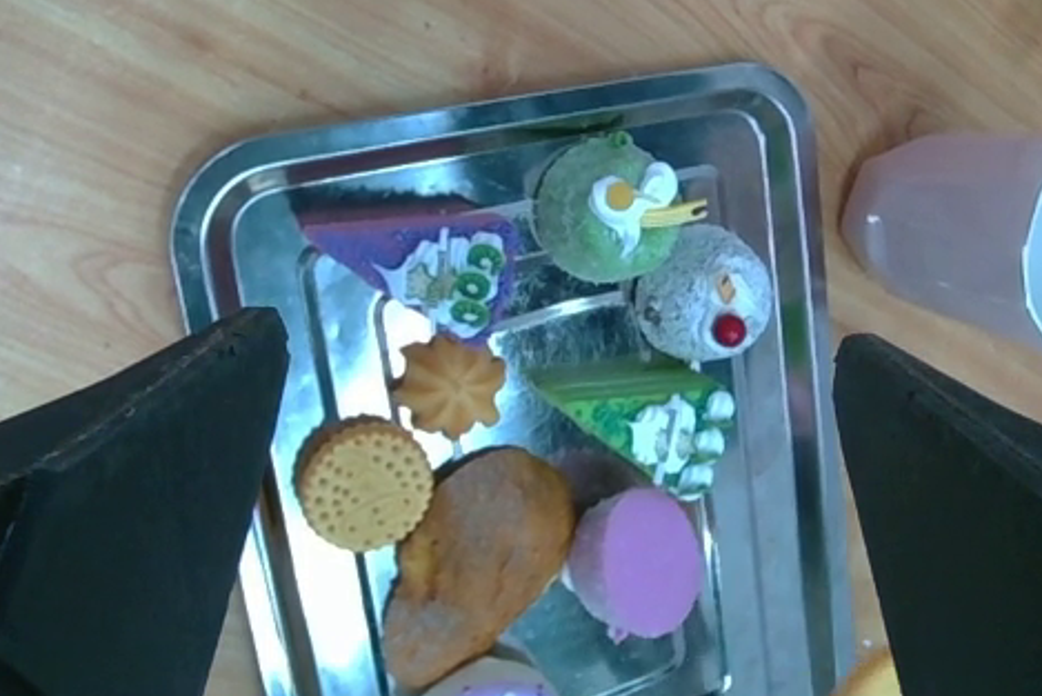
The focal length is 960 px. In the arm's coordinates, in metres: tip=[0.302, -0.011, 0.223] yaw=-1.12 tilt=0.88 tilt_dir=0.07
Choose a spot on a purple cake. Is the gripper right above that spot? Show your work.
Purple cake: pixel (429, 252)
Spot straight below the gripper: (338, 239)
Gap right in the picture ~ 0.029 m
Gap up in the picture ~ -0.004 m
Picture right, in the arm's axes = (cos(yaw), sin(yaw)) = (cos(-1.12), sin(-1.12)) = (0.436, -0.900)
Picture up, in the arm's axes = (-sin(yaw), cos(yaw)) = (0.900, 0.436)
Move = gap right * picture right + gap up * picture up = 0.029 * (0.436, -0.900) + (-0.004) * (0.900, 0.436) = (0.009, -0.028) m
Goal = tip + move = (0.302, -0.011) + (0.009, -0.028) = (0.311, -0.039) m
Distance to move = sqrt(0.009**2 + (-0.028)**2) = 0.029 m
Lined up (within 0.02 m)? 0.029 >= 0.02, so no
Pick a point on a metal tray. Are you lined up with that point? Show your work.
Metal tray: pixel (729, 681)
Spot straight below the gripper: (338, 239)
Gap right in the picture ~ 0.185 m
Gap up in the picture ~ -0.212 m
Picture right, in the arm's axes = (cos(yaw), sin(yaw)) = (cos(-1.12), sin(-1.12)) = (0.436, -0.900)
Picture up, in the arm's axes = (-sin(yaw), cos(yaw)) = (0.900, 0.436)
Move = gap right * picture right + gap up * picture up = 0.185 * (0.436, -0.900) + (-0.212) * (0.900, 0.436) = (-0.110, -0.259) m
Goal = tip + move = (0.302, -0.011) + (-0.110, -0.259) = (0.192, -0.270) m
Distance to move = sqrt((-0.110)**2 + (-0.259)**2) = 0.281 m
Lined up (within 0.02 m)? 0.281 >= 0.02, so no
